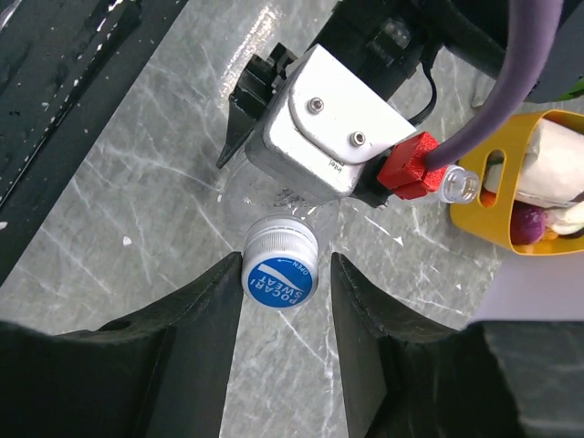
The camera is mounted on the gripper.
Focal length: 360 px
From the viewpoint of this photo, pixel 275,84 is 18.9 cm away.
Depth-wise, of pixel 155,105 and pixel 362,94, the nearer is pixel 362,94.
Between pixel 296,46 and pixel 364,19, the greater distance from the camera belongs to pixel 296,46.
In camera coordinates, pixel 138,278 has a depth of 38.2 cm.
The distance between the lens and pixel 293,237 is 13.8 cm.
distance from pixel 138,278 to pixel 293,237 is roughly 30.3 cm
